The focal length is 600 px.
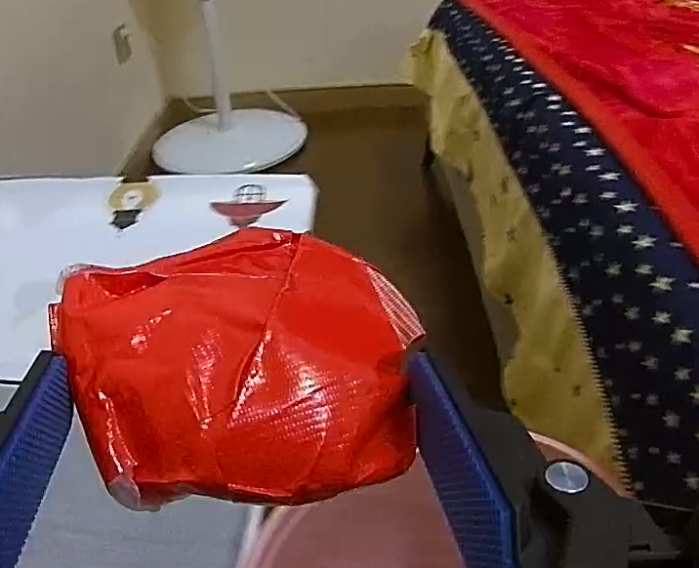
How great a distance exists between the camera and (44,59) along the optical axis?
922 mm

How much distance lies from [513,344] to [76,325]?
0.570m

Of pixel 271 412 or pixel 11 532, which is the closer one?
pixel 11 532

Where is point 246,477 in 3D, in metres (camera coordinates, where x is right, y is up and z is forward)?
(-0.017, -0.034, 0.101)

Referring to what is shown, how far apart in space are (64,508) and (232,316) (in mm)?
301

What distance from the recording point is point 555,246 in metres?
0.479

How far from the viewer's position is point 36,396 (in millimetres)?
93

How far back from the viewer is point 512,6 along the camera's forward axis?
788 millimetres

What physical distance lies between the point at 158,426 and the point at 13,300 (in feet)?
1.622

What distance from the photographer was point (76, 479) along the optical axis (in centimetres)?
35.3

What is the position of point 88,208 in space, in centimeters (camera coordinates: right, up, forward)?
(-28.9, 8.1, 61.9)

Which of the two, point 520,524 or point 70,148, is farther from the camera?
point 70,148

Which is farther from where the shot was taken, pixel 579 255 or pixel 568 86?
pixel 568 86

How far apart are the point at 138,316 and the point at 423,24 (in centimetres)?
161.9

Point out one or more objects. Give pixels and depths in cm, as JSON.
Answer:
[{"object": "red bag", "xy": [239, 371], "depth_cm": 10.8}]

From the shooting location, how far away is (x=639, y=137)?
1.402 ft

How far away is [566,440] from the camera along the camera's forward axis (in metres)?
0.444

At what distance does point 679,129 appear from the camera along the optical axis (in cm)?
42.1
